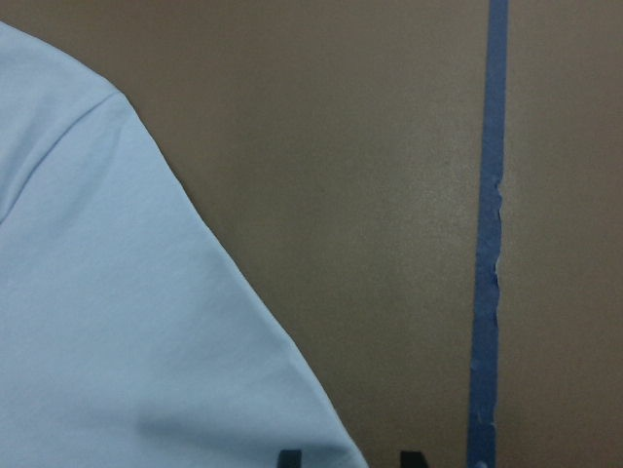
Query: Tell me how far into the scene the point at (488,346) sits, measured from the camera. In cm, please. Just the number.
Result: 18
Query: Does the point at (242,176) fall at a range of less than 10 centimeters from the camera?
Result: nope
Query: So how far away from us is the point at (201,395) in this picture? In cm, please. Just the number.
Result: 18
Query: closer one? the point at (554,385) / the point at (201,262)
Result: point at (554,385)
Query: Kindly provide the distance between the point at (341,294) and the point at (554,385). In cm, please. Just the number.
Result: 9
